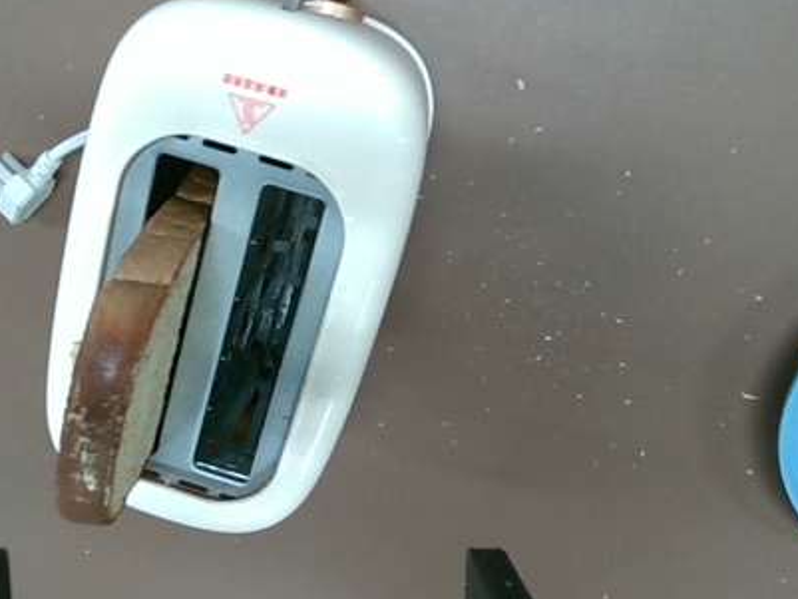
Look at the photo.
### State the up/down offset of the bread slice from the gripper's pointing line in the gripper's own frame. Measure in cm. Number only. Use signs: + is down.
-2.8

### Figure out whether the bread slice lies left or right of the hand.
left

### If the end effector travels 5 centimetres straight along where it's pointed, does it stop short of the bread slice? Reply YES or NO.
YES

